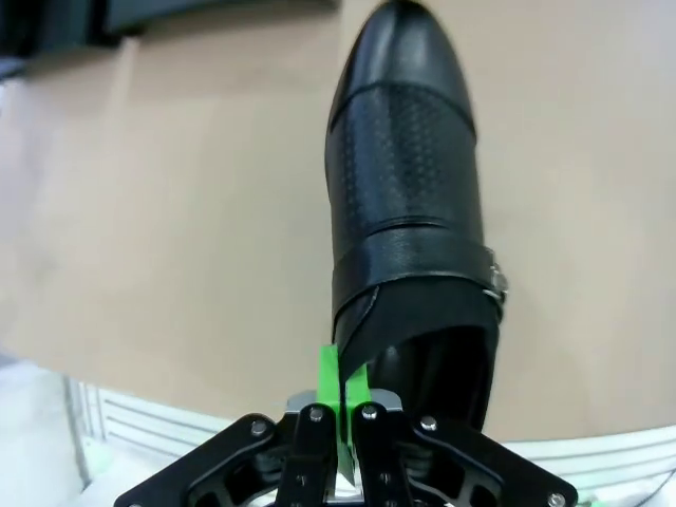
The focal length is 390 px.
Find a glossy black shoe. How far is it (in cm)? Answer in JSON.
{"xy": [418, 296], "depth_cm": 12.5}
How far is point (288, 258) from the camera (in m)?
0.308
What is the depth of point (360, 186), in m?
0.149
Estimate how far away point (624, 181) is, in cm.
25.9
